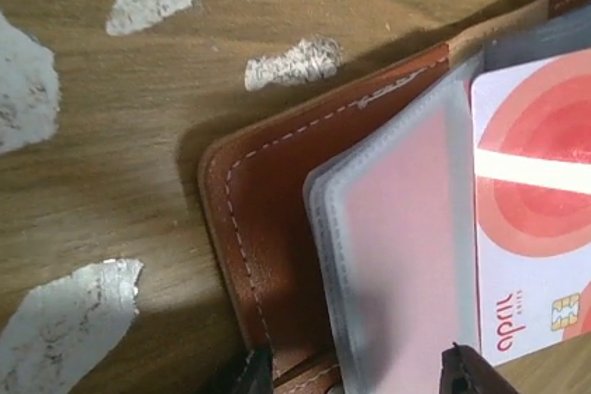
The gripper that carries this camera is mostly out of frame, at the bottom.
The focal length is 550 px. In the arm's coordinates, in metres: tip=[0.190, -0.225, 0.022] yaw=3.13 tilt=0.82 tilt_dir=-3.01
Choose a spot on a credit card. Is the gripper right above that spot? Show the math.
Credit card: at (563, 249)
Spot straight below the gripper: (350, 380)
Gap right in the picture ≈ 0.078 m
Gap up in the picture ≈ -0.002 m
Picture right, in the arm's axes = (cos(yaw), sin(yaw)) = (cos(3.13), sin(3.13)) = (-1.000, 0.012)
Picture up, in the arm's axes = (-sin(yaw), cos(yaw)) = (-0.012, -1.000)
Move = gap right × picture right + gap up × picture up = 0.078 × (-1.000, 0.012) + (-0.002) × (-0.012, -1.000) = (-0.078, 0.003) m
New position = tip + move = (0.190, -0.225) + (-0.078, 0.003) = (0.112, -0.222) m
Distance to move = √((-0.078)² + 0.003²) = 0.078 m
Lined up (within 0.02 m)? 0.078 ≥ 0.02, so no
